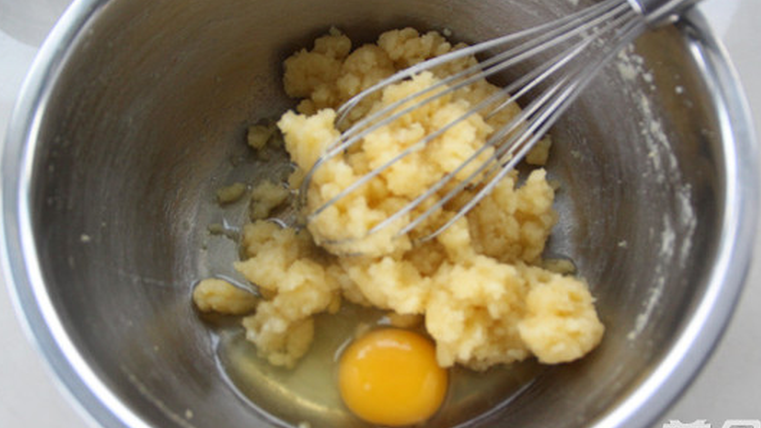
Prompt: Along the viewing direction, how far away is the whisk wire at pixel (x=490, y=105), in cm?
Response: Maybe 37.9cm.

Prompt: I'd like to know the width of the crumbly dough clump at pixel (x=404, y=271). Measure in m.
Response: Somewhere near 0.110m.

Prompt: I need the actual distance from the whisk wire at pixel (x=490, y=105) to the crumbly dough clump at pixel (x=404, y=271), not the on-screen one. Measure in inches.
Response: Just about 2.8in.

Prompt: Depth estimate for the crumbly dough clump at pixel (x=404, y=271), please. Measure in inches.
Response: Depth: 13.7in.

